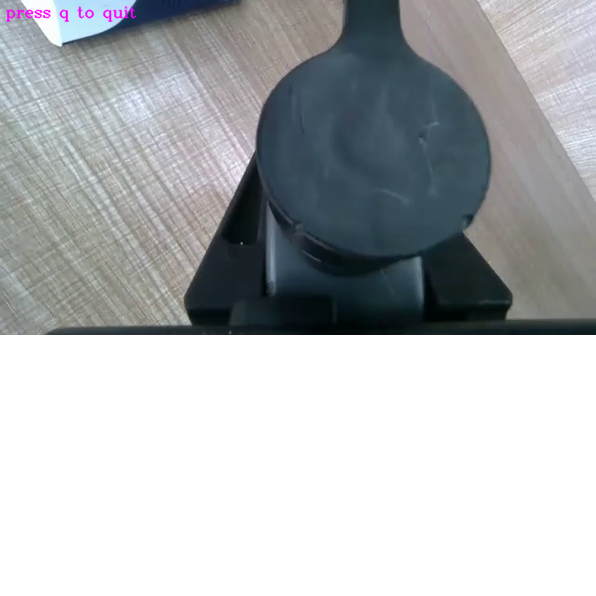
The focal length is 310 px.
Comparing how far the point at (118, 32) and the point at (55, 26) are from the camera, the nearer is the point at (55, 26).
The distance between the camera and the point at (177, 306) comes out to 0.140m.
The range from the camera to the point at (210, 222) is 0.156m.
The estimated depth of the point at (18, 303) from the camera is 0.116m.
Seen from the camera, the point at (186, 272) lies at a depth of 0.145m.
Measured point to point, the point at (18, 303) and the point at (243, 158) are 0.112m apart.
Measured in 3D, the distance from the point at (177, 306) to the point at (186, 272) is 0.016m.
